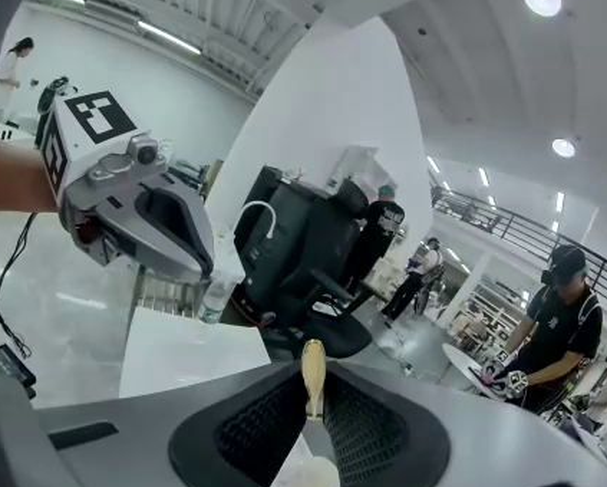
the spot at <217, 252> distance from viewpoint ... 110.9 cm
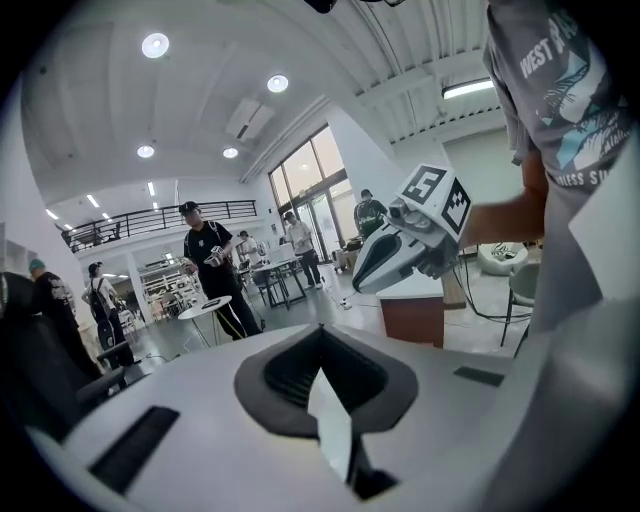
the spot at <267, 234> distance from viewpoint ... 655.4 cm
